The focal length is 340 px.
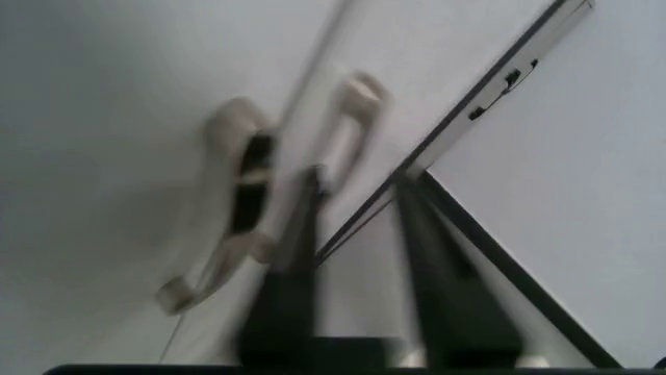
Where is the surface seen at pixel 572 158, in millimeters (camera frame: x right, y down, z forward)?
(500, -64, 695)

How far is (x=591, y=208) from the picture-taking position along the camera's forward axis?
70.0cm

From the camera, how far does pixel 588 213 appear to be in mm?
706

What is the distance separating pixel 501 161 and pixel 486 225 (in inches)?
6.20

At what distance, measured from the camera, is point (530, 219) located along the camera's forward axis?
2.527ft

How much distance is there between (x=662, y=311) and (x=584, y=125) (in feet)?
1.319

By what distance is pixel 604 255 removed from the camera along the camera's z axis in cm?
70.5

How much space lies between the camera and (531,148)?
726 millimetres

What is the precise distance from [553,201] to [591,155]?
119 mm

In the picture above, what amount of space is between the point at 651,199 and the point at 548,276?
0.814 feet

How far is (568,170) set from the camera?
0.706 meters

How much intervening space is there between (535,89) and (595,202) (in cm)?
26.7

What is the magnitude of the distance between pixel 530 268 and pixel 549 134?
1.009ft

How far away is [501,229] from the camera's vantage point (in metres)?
0.800

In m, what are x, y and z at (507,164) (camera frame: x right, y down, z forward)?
(0.395, -0.058, 0.757)

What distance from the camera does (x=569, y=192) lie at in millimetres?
716

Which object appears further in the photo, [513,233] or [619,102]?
[513,233]

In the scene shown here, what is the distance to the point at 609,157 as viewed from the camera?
66.0 centimetres

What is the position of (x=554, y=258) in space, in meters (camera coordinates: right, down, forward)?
(0.503, 0.155, 0.757)

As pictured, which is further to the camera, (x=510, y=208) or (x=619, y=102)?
(x=510, y=208)
